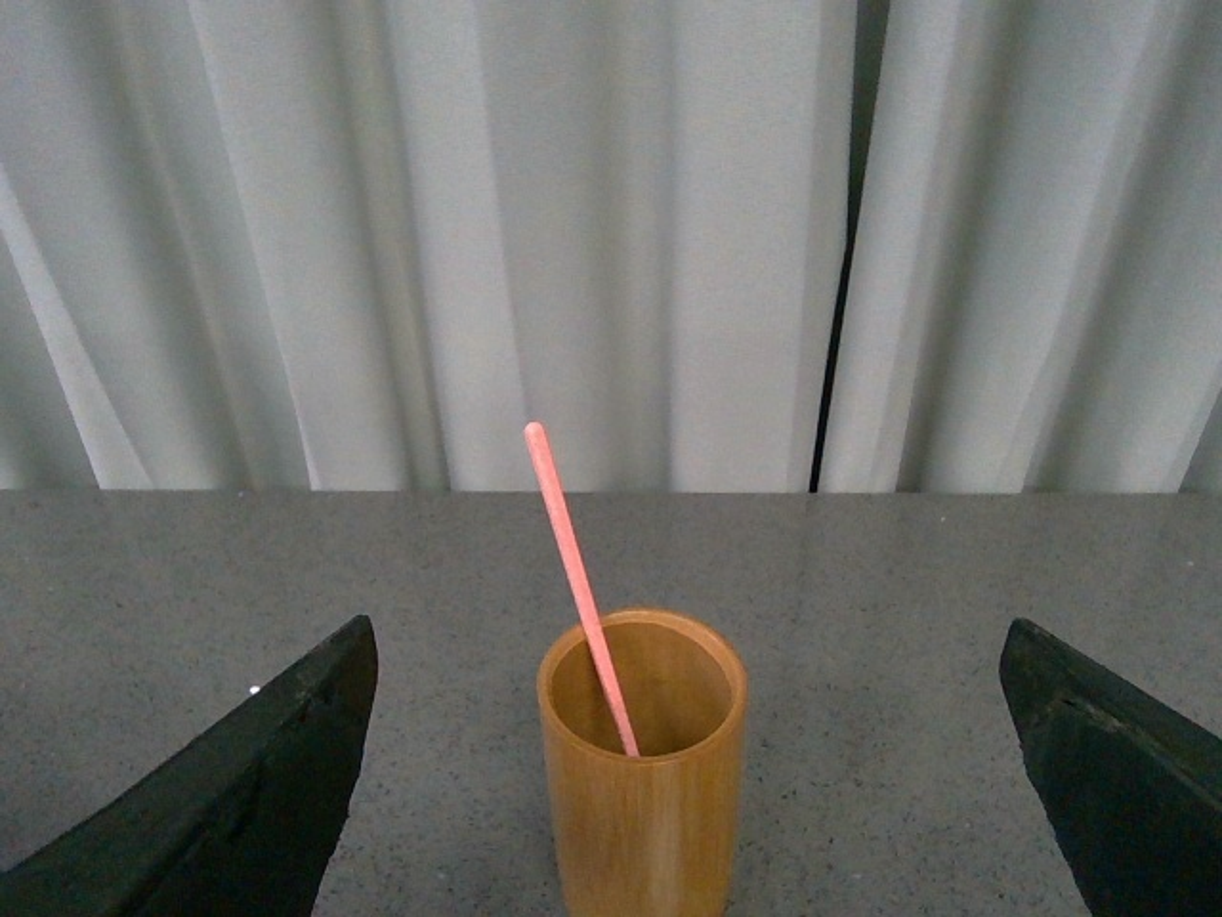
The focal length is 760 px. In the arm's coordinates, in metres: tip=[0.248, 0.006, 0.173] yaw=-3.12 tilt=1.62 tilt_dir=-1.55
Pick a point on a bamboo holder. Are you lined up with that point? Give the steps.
Bamboo holder: pixel (642, 812)
Where the gripper would land if lowered vertically: below the picture
Gap right in the picture ≈ -0.002 m
Gap up in the picture ≈ 0.109 m
Picture right, in the arm's axes = (cos(yaw), sin(yaw)) = (cos(-3.12), sin(-3.12)) = (-1.000, -0.022)
Picture up, in the arm's axes = (-sin(yaw), cos(yaw)) = (0.022, -1.000)
Move = gap right * picture right + gap up * picture up = -0.002 * (-1.000, -0.022) + 0.109 * (0.022, -1.000) = (0.004, -0.109) m
New position = tip + move = (0.248, 0.006) + (0.004, -0.109) = (0.252, -0.103) m
Length of the move = sqrt(0.004^2 + (-0.109)^2) = 0.109 m
Lined up (within 0.02 m)? 0.109 >= 0.02, so no
